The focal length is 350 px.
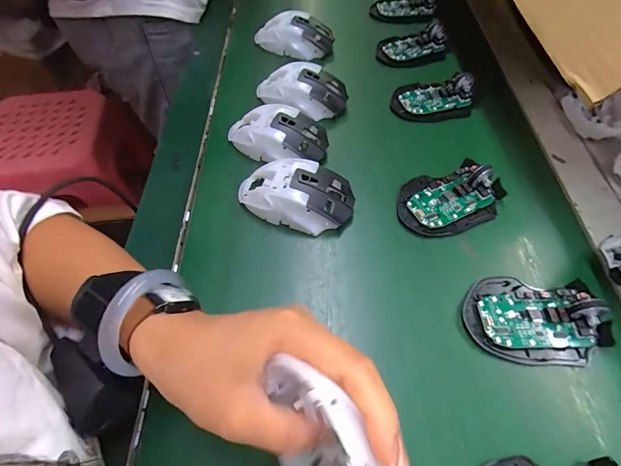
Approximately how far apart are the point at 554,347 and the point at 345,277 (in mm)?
174

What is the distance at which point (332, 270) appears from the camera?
12.37 inches

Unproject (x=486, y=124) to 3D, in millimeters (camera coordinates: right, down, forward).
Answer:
(220, -136, 434)

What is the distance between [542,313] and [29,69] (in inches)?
51.41

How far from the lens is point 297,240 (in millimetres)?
333

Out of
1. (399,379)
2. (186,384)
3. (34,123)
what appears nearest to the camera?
(186,384)

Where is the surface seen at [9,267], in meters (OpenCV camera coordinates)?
(-0.198, 0.023, 0.229)

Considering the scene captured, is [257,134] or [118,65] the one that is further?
[118,65]

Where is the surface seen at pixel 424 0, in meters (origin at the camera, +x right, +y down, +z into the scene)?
(0.181, -0.369, 0.551)

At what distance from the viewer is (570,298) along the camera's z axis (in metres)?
0.289

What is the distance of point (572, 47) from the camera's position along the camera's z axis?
19.00 inches

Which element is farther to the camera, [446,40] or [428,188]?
[446,40]

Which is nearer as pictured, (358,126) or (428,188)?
(428,188)

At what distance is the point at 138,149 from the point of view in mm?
936

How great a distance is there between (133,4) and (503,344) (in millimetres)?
576

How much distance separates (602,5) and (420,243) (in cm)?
41.5

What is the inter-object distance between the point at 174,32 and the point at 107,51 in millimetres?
106

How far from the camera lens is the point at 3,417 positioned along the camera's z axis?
16.3 cm

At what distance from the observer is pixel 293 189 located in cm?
32.4

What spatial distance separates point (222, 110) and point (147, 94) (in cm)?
13.7

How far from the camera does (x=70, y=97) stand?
0.811m

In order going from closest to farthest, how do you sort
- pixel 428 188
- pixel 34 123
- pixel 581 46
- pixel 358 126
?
pixel 428 188, pixel 358 126, pixel 581 46, pixel 34 123

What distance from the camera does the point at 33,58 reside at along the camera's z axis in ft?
3.136
